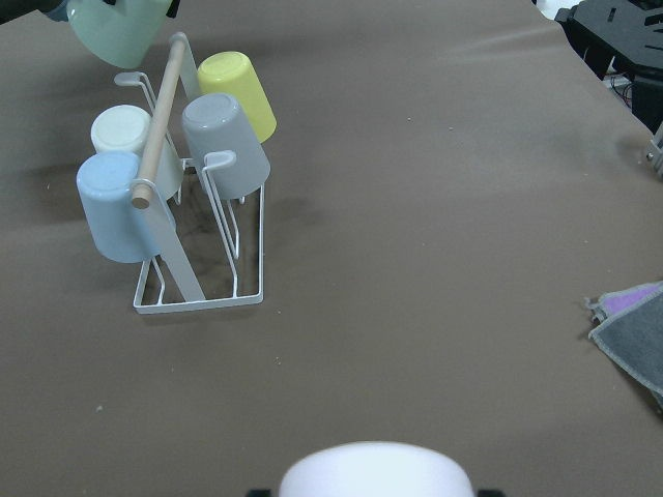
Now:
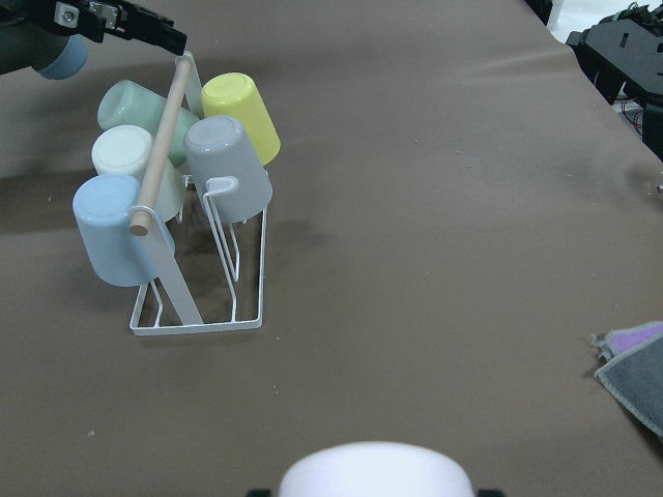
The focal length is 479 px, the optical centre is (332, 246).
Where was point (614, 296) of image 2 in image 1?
[607, 261]
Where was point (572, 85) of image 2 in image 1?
[562, 60]
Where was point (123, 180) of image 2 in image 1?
[124, 156]
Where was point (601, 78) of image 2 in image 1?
[590, 53]
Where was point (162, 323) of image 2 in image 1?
[165, 301]
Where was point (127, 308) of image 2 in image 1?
[131, 287]
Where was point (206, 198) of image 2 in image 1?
[205, 172]
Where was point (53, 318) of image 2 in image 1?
[57, 299]
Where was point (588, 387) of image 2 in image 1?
[583, 349]
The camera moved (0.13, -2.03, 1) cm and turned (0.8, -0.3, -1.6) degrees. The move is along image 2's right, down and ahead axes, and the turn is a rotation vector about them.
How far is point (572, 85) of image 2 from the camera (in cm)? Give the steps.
In image 1: (562, 60)
Lens distortion: small
Corrected for the turn = (562, 60) rotated by (-0.8, 0.3, 1.6) degrees = (569, 74)
Disparity in y = 74 - 85 = -11 px
Pixels from centre = 74 - 246 = -172 px
Depth = (focal length * move down - pixels from centre * move ahead) / disparity = (479 * (-2.03) - (-172) * 1) / (-11) = (-972.37 - (-172)) / (-11) = -800.37 / (-11) = 72.8 cm
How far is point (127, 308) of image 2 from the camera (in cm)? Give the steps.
In image 1: (131, 287)
Lens distortion: small
Corrected for the turn = (131, 287) rotated by (-0.8, 0.3, 1.6) degrees = (133, 288)
Disparity in y = 288 - 308 = -20 px
Pixels from centre = 288 - 246 = 42 px
Depth = (focal length * move down - pixels from centre * move ahead) / disparity = (479 * (-2.03) - 42 * 1) / (-20) = (-972.37 - 42) / (-20) = -1014.37 / (-20) = 50.7 cm
